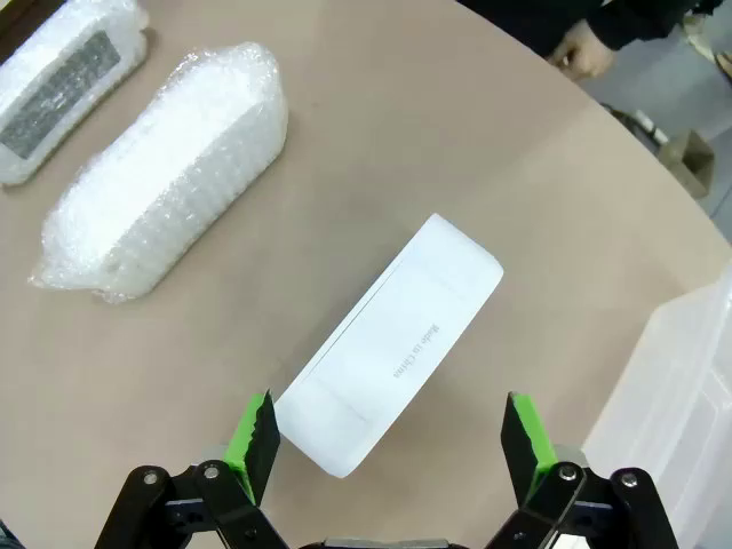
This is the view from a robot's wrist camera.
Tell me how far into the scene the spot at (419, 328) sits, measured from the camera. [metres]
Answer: 0.184 metres
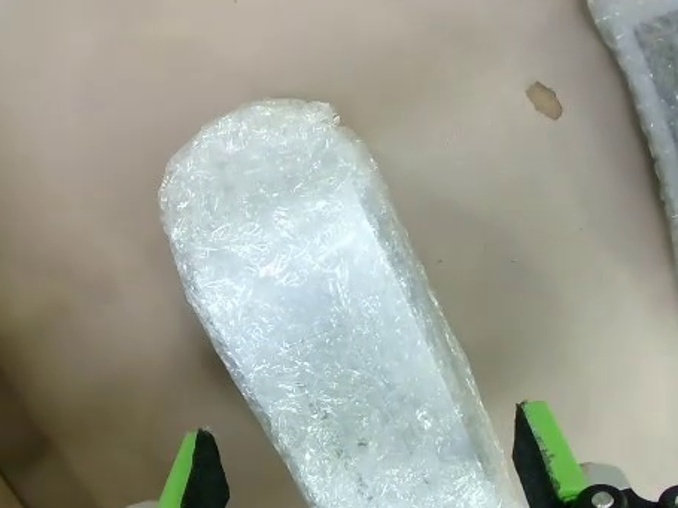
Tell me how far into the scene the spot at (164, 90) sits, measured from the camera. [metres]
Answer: 0.194 metres
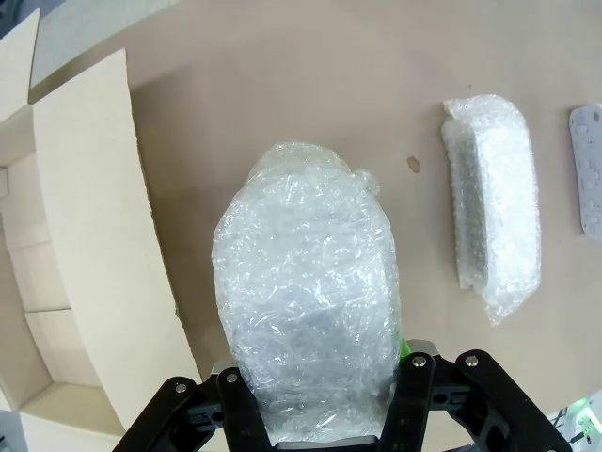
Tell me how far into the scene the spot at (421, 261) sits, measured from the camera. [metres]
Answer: 0.312 metres
